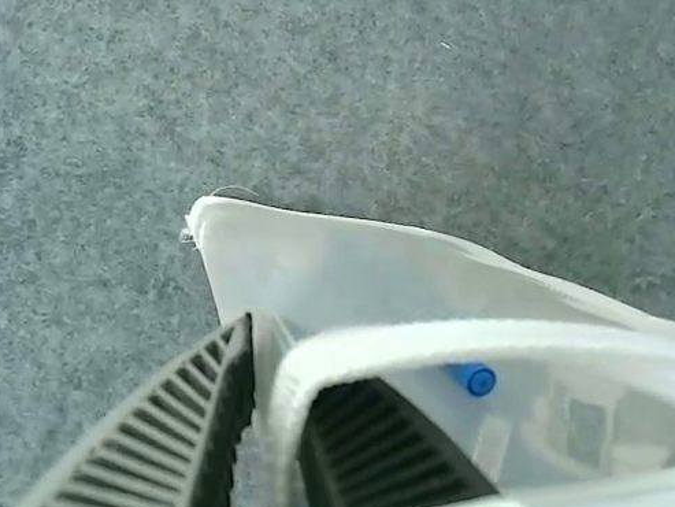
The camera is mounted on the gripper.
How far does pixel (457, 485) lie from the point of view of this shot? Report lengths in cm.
8.6

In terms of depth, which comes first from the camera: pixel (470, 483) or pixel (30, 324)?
pixel (470, 483)

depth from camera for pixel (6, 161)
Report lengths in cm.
27.6

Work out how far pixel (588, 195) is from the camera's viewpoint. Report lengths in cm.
31.0

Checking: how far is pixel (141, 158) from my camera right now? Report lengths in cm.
28.3

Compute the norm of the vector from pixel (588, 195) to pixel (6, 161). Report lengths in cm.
27.4

